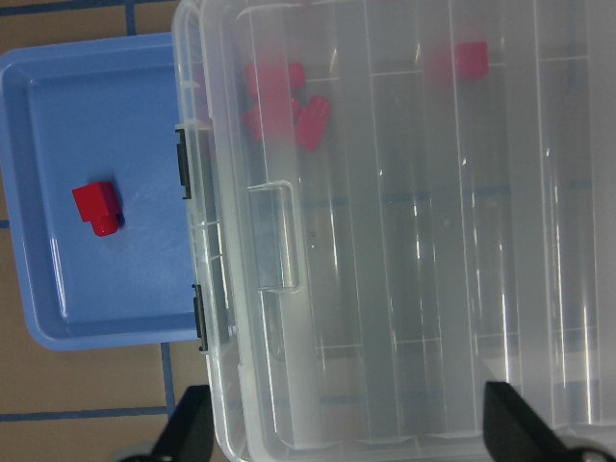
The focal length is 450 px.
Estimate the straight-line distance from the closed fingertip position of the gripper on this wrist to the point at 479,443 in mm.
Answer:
168

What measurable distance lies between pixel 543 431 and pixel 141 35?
520 millimetres

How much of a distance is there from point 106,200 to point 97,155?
0.191 feet

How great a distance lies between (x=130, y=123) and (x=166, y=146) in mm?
47

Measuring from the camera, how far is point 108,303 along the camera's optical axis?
20.44 inches

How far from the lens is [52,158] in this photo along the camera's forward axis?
0.503 meters

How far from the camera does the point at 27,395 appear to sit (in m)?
0.533

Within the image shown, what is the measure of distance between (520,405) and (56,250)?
0.523 meters

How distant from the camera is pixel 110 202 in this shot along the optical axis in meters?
0.489

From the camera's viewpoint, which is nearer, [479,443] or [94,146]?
[479,443]

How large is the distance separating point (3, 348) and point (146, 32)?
15.89 inches

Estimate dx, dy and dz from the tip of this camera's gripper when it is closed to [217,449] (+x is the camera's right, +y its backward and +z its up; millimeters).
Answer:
(-113, -322, -176)

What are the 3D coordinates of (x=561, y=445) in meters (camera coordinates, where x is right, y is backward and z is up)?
(0.062, -0.111, -0.053)

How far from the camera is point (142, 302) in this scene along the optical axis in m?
0.519

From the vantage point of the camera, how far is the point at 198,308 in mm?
325

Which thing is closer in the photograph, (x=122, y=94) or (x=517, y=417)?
(x=517, y=417)

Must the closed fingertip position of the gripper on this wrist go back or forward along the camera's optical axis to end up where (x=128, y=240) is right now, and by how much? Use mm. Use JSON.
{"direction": "forward", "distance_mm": 351}

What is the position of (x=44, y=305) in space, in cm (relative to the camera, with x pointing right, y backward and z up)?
(-30.0, -50.4, -8.2)

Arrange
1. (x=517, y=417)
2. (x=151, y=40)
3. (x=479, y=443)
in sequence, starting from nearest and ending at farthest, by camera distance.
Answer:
(x=517, y=417) < (x=479, y=443) < (x=151, y=40)

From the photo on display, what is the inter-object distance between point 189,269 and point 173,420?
40.3 cm

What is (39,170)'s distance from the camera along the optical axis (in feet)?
1.651

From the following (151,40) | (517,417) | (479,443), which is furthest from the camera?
(151,40)

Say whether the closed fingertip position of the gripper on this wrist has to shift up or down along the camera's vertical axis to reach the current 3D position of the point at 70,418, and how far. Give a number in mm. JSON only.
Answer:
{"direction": "down", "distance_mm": 166}

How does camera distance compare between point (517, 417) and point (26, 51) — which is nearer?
point (517, 417)

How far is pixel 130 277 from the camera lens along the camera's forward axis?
516mm

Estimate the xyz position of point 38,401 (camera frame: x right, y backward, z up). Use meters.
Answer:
(-0.326, -0.534, -0.203)

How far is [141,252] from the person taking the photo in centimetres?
51.2
